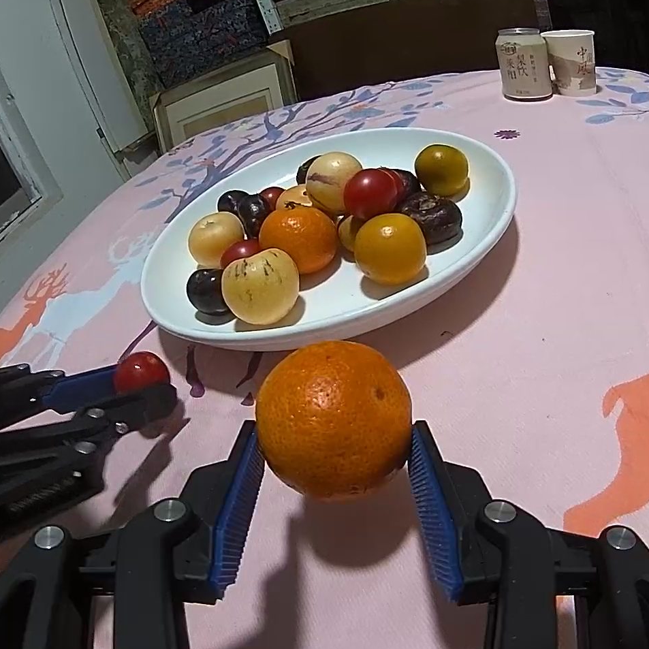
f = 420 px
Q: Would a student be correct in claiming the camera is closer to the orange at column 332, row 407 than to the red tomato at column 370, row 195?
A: yes
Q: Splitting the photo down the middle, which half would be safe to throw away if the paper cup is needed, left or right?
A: left
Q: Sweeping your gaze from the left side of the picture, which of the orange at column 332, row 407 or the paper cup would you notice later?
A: the paper cup
